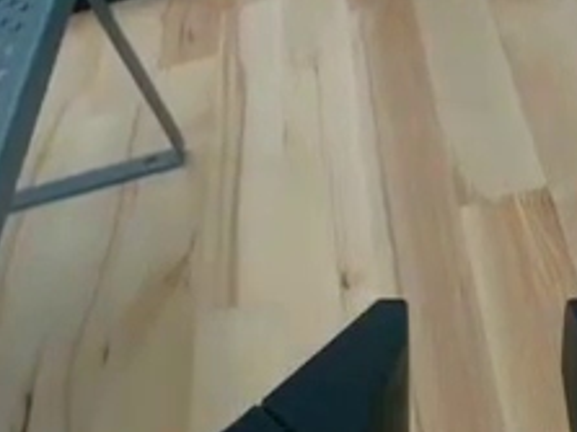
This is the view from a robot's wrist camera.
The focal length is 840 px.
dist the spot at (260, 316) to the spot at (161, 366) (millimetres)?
49 mm.
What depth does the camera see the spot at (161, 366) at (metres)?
0.394 m.
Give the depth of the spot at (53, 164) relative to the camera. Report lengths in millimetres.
531 mm.
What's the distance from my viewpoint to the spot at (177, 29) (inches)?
23.4 in.
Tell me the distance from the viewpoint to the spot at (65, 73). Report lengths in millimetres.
600 mm.
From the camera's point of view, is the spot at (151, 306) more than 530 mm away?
Nope.
